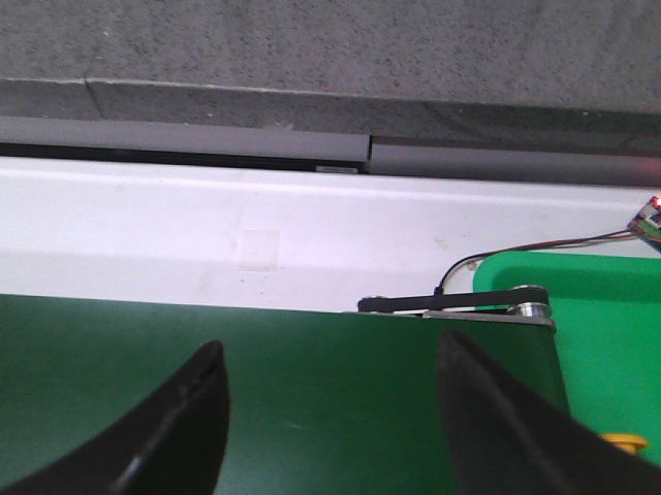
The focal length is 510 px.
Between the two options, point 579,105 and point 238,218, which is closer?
point 579,105

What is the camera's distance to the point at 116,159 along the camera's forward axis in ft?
1.549

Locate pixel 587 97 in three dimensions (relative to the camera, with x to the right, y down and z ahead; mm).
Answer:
(197, -105, 390)

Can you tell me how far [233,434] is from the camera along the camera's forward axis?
268mm

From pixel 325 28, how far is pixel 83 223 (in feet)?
0.859

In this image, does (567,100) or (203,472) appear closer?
(203,472)

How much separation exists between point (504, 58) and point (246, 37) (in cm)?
21.3

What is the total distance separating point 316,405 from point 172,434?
211mm

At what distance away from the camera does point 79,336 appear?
0.972 feet

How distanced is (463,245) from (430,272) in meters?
0.041

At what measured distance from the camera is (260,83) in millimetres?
393

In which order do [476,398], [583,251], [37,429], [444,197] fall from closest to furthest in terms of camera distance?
[476,398]
[37,429]
[583,251]
[444,197]

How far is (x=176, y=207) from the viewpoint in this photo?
439 millimetres

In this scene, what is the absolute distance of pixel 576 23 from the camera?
1.468 ft

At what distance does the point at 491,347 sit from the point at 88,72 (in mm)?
351

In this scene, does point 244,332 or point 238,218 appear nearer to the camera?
point 244,332

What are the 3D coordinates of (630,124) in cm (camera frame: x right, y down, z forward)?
(23.1, -8.5, 39.1)

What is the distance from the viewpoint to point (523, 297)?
316 millimetres

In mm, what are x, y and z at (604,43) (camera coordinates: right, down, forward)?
(233, -161, 431)

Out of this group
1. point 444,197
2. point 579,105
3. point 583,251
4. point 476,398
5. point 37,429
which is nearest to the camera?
point 476,398

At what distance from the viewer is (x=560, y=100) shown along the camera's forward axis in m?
0.387

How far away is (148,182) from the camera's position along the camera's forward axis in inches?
17.96

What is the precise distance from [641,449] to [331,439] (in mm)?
187
